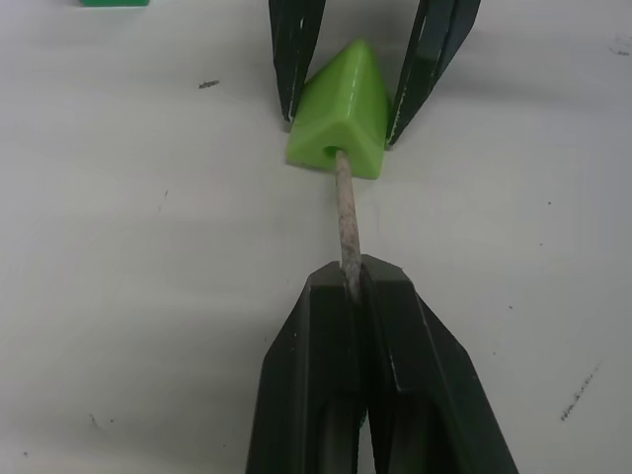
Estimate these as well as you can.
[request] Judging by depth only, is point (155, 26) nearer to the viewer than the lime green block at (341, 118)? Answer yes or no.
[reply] No
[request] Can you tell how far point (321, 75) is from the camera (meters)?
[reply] Roughly 0.126 meters
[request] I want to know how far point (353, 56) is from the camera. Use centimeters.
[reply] Roughly 12.0 centimeters
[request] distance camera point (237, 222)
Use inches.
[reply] Roughly 4.8 inches
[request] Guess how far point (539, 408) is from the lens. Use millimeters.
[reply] Roughly 100 millimeters
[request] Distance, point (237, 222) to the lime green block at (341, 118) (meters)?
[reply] Roughly 0.044 meters
